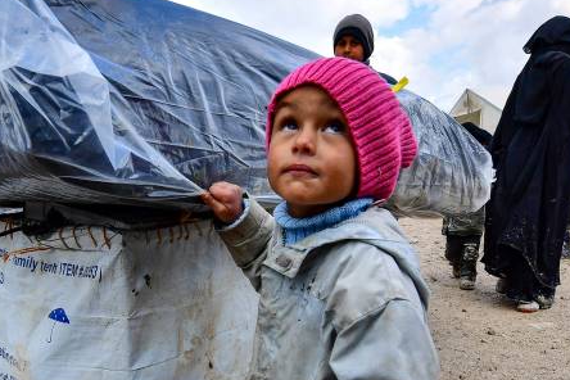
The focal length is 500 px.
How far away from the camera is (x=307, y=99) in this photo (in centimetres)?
111

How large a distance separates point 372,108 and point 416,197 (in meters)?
1.32

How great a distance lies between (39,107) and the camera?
88 cm

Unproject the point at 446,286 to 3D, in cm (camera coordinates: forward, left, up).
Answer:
(492, -153, -96)

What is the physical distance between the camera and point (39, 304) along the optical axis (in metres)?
1.31

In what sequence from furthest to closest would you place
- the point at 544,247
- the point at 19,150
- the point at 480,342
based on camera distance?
the point at 544,247
the point at 480,342
the point at 19,150

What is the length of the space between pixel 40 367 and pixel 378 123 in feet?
3.62

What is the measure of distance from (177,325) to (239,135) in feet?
1.87

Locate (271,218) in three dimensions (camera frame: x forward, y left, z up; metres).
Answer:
(1.35, 0.04, -0.08)

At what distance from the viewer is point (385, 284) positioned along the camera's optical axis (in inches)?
37.4

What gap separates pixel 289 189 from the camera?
1.08m

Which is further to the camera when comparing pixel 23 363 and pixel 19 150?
pixel 23 363

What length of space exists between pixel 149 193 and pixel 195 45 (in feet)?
1.63

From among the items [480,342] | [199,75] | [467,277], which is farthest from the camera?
[467,277]

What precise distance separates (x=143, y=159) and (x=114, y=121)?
0.09 metres

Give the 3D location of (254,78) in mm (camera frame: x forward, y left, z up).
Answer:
(1524, 99, 313)

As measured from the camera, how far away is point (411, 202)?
7.72 feet

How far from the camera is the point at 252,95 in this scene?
1490 millimetres

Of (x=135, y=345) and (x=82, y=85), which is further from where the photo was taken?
(x=135, y=345)

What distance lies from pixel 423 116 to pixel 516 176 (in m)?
2.18

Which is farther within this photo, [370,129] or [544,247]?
[544,247]

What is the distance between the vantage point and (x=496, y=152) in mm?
4667

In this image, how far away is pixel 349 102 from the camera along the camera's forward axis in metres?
1.08
